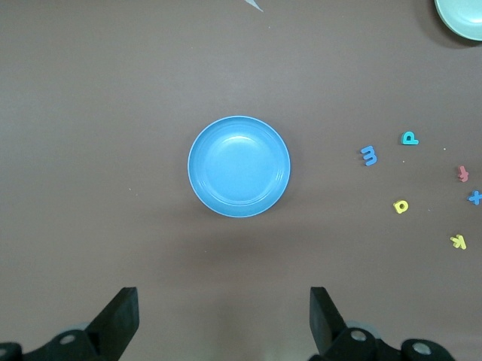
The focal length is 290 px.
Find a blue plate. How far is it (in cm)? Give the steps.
Location: (238, 162)
Edges: (187, 166), (290, 166)
Span in pixels = 290 - 187 = 103 px
Physical span ≈ 19.7 cm
Distance = focal length · physical span / span in pixels = 290 · 19.7 / 103 = 55.5 cm
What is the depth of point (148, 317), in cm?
64.0
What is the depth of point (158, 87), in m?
0.560
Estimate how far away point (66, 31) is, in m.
0.542
